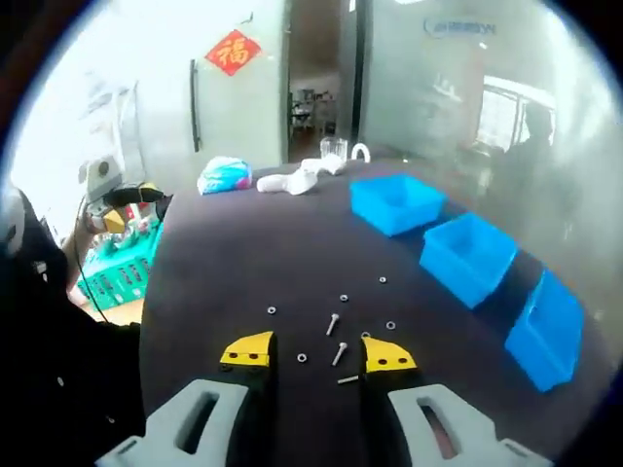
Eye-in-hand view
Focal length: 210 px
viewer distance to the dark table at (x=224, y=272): 249 millimetres.
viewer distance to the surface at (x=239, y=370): 67 millimetres.
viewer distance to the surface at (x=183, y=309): 196 millimetres.
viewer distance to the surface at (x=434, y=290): 229 millimetres.
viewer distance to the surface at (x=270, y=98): 1282 millimetres.
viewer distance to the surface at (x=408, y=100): 500 millimetres.
